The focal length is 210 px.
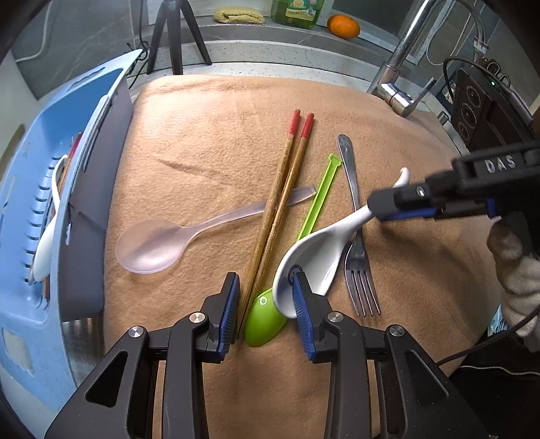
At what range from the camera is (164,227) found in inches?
5.26

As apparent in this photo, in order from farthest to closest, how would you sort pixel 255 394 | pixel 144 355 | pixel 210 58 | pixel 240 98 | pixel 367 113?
pixel 210 58 > pixel 367 113 > pixel 240 98 > pixel 255 394 > pixel 144 355

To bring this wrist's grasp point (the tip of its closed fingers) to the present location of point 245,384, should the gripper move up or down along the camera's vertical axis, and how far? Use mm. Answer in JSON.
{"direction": "down", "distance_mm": 66}

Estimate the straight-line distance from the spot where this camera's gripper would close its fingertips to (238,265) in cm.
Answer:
2.0

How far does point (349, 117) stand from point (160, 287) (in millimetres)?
261

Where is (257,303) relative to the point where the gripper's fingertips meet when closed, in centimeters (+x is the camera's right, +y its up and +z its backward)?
(-0.5, -1.4, 1.0)

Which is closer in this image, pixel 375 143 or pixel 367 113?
pixel 375 143

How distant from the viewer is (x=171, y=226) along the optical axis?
135 mm

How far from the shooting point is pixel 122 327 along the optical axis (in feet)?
0.334

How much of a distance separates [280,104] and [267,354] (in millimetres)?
235

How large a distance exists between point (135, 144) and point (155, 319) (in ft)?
0.505

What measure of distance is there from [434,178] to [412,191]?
0.018m

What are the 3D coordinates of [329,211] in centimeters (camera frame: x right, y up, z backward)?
(5.1, 1.0, -16.1)

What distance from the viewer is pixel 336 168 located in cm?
18.1

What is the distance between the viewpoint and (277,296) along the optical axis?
11.4 centimetres

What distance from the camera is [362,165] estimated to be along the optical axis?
18.8cm

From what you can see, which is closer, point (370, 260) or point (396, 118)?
point (370, 260)

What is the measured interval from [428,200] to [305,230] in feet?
0.297

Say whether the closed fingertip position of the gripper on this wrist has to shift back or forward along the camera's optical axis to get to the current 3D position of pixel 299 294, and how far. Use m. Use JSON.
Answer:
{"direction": "back", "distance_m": 0.033}

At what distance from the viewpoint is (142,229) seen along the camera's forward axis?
129mm

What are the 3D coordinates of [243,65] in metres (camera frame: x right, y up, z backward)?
(-0.043, 0.304, -0.312)

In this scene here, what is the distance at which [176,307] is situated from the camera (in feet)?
0.375

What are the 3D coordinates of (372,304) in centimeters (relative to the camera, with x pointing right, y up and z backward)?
(8.0, -6.1, -13.4)

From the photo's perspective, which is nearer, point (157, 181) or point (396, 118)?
point (157, 181)

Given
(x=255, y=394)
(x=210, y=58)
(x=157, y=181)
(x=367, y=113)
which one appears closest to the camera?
(x=255, y=394)

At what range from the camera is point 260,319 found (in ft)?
0.381

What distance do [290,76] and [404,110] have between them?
0.213 meters
